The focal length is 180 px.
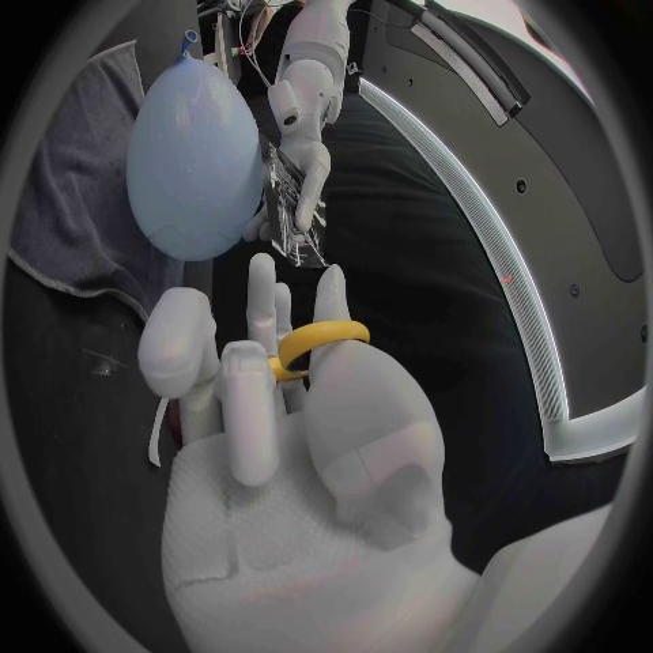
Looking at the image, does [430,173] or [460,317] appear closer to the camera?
[460,317]

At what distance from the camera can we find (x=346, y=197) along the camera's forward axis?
1022 millimetres

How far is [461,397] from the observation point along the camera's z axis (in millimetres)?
700

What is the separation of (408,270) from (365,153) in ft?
3.187

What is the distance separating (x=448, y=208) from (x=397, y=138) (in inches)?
34.83

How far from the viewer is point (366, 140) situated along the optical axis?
131.4cm

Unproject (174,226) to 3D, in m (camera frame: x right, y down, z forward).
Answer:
(-0.153, -0.083, 0.144)

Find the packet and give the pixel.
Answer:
(293, 203)

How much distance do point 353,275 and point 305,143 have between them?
25.52 inches

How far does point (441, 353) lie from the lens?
0.766 m

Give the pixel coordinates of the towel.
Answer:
(68,178)

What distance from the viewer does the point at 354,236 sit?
0.927 metres

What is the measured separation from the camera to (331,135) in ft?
4.203

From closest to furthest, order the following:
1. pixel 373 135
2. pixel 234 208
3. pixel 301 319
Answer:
1. pixel 234 208
2. pixel 301 319
3. pixel 373 135

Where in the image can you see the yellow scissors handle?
[321, 339]

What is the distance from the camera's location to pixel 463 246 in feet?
3.354

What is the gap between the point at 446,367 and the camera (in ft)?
2.440

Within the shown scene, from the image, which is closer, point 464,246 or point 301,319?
point 301,319

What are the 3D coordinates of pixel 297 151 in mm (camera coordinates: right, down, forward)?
(-36, -206, 223)

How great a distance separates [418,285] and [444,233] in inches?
20.04
